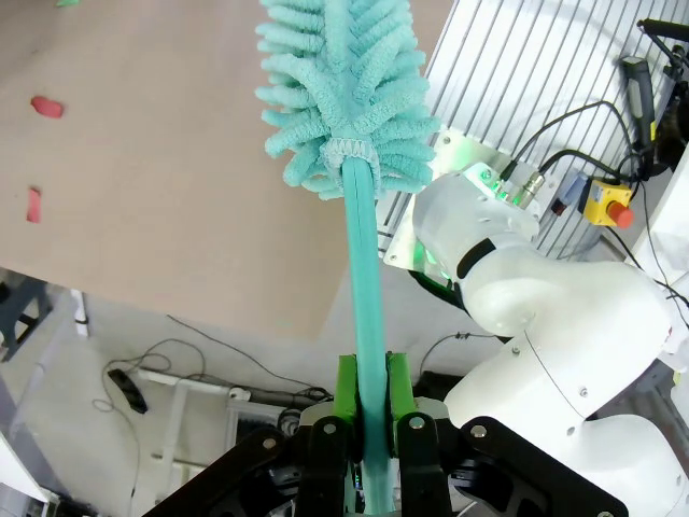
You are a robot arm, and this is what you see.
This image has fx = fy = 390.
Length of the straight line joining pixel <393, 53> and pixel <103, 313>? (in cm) 185.4
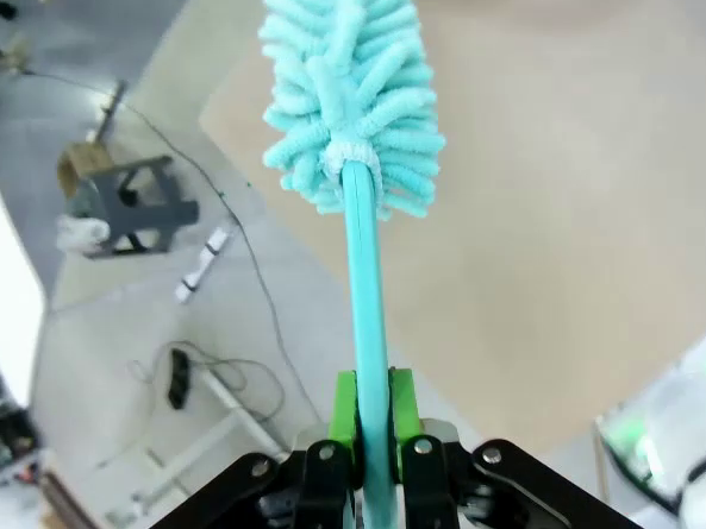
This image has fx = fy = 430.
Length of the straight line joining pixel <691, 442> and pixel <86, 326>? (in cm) 272.4
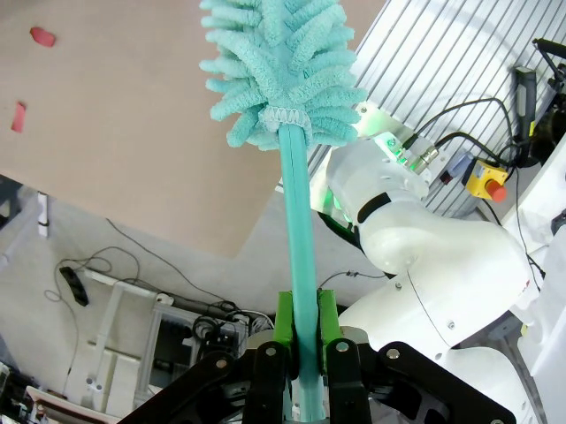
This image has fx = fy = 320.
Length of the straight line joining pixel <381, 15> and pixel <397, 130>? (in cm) 21.6
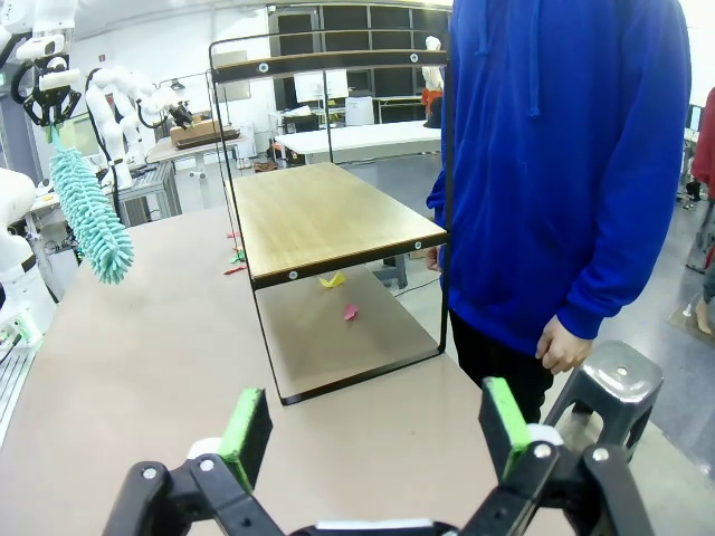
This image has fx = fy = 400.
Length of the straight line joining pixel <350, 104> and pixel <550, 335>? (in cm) 524.9
